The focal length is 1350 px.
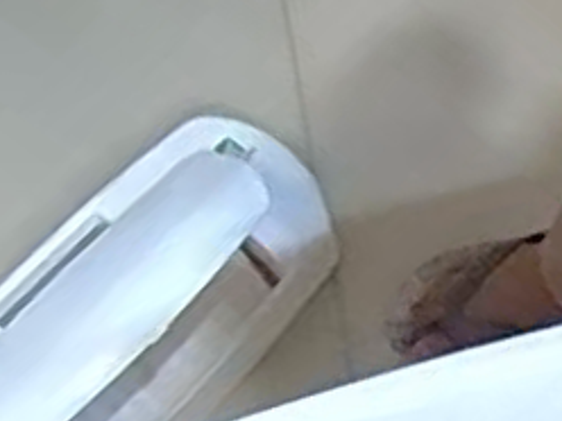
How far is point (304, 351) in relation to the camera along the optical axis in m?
1.138

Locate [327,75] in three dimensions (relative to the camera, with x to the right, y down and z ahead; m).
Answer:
(0.047, -0.133, 1.350)

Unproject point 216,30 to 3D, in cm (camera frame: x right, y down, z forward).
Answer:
(-6.3, -18.0, 138.8)

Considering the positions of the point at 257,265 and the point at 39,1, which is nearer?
the point at 257,265

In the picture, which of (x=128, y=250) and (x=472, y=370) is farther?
(x=128, y=250)

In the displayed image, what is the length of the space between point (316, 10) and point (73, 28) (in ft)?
0.773

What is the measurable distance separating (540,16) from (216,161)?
433mm

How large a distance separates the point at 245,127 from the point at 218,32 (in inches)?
9.72

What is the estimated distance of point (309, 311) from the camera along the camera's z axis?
1.150 metres

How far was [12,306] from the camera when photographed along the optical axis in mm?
1100

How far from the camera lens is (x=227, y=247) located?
3.482 ft

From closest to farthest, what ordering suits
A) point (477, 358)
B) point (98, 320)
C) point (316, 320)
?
point (477, 358) → point (98, 320) → point (316, 320)

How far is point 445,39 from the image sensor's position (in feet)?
4.504

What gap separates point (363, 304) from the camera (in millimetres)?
1151

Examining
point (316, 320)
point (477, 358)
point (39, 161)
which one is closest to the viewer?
point (477, 358)

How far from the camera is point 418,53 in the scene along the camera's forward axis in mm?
1368

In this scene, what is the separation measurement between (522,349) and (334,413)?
0.101 m

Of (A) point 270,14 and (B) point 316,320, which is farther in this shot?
(A) point 270,14

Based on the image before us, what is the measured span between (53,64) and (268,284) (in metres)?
0.361

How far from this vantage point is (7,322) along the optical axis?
1096mm

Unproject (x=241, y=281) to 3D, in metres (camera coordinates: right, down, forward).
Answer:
(-0.032, 0.059, 1.122)

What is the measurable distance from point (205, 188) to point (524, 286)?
10.59 inches

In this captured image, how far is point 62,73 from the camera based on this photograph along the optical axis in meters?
1.351
